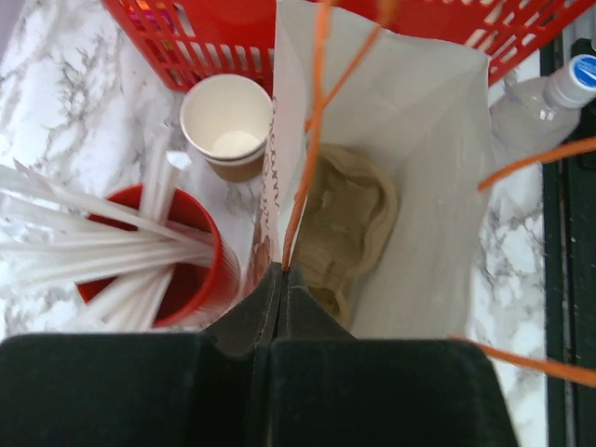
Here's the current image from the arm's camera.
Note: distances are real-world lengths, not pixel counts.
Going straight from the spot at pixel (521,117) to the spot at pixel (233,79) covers 26 centimetres.
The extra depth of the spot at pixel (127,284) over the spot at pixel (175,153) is 4 centimetres.
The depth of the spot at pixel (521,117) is 29 centimetres.
